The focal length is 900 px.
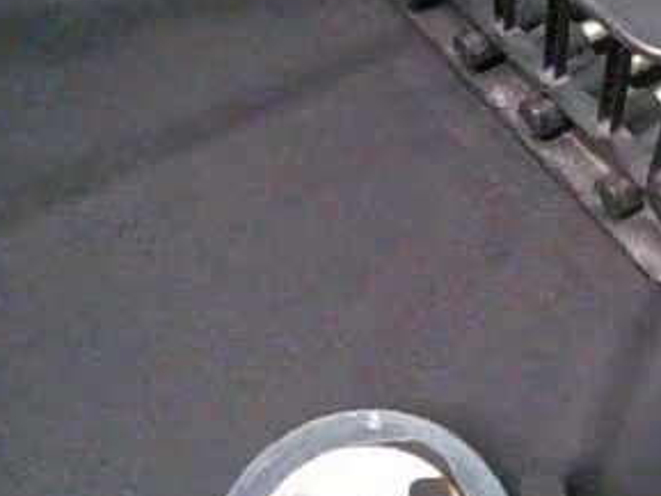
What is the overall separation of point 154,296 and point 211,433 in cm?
4.3

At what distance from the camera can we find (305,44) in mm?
285

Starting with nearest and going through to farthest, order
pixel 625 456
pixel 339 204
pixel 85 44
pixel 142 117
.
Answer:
pixel 625 456, pixel 339 204, pixel 142 117, pixel 85 44

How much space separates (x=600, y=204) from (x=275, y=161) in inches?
3.62

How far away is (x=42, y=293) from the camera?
248 millimetres

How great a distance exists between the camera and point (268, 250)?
0.244 m

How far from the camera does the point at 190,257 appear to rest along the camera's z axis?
246mm

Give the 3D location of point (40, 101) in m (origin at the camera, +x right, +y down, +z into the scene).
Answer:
(-0.088, -0.045, 0.288)

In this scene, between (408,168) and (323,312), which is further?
(408,168)

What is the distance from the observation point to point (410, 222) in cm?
24.1

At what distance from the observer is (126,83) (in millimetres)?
287

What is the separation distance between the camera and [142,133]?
0.274m

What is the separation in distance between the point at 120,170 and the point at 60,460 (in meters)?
0.086

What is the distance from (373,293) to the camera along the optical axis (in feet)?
0.758

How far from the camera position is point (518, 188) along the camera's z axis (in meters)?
0.242

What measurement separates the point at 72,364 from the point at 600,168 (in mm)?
144

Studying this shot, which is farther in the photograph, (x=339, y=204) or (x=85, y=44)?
(x=85, y=44)

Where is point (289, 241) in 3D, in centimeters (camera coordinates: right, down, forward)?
(-1.0, -0.2, 24.4)

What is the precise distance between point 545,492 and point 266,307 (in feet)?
0.298

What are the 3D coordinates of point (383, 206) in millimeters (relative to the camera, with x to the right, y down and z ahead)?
(15, -11, 246)

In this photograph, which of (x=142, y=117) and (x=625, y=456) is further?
(x=142, y=117)

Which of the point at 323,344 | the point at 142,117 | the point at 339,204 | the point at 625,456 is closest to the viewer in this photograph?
the point at 625,456

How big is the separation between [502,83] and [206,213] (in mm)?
92
